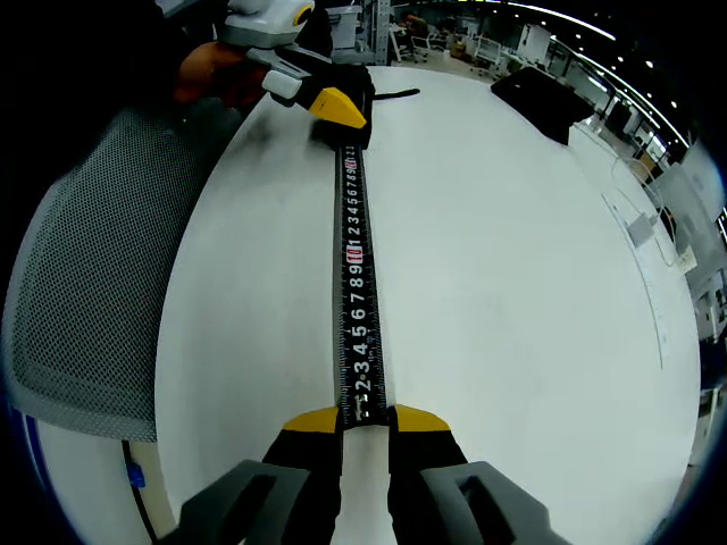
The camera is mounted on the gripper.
Compared to the point at (518, 237), how much farther from the lens is the point at (387, 95)?
=> 3.8 in
Order the point at (262, 269) and the point at (432, 95) by distance to the camera: which is closest?
=> The point at (262, 269)
At what distance from the camera does the point at (273, 111) appear?
=> 10.2 in
